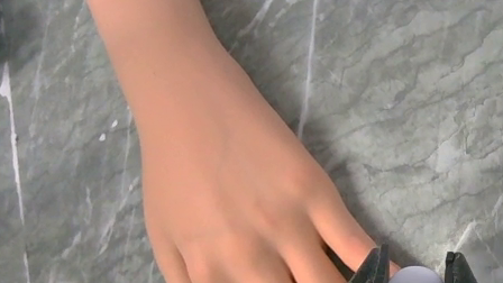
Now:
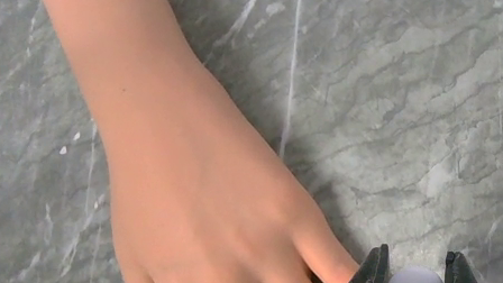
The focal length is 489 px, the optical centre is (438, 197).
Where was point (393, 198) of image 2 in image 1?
[404, 174]
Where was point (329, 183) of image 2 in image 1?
[344, 161]
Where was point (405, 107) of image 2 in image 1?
[416, 87]
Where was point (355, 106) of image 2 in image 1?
[368, 87]
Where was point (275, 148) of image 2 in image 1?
[294, 130]
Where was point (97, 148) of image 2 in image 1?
[132, 134]
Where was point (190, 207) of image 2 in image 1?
[213, 181]
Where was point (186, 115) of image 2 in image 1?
[211, 96]
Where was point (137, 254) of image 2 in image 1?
[165, 227]
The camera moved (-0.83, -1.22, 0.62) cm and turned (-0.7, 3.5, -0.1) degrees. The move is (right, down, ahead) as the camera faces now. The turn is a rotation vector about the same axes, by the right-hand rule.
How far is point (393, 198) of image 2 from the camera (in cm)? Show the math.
Match in image 1: (404, 174)
Lens distortion: small
Without the rotation = (404, 174) rotated by (0.7, -3.5, 0.1) degrees = (374, 168)
Shift in y = 168 − 198 = -30 px
Pixels from centre = 168 − 197 = -29 px
Depth = (focal length × move down − pixels from centre × move ahead) / shift = (489 × (-1.22) − (-29) × 0.62) / (-30) = (-596.58 − (-17.98)) / (-30) = -578.6 / (-30) = 19.3 cm
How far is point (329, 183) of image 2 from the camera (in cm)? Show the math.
Match in image 1: (344, 161)
Lens distortion: small
Without the rotation = (344, 161) rotated by (0.7, -3.5, 0.1) degrees = (313, 154)
Shift in y = 154 − 183 = -29 px
Pixels from centre = 154 − 197 = -43 px
Depth = (focal length × move down − pixels from centre × move ahead) / shift = (489 × (-1.22) − (-43) × 0.62) / (-29) = (-596.58 − (-26.66)) / (-29) = -569.92 / (-29) = 19.7 cm
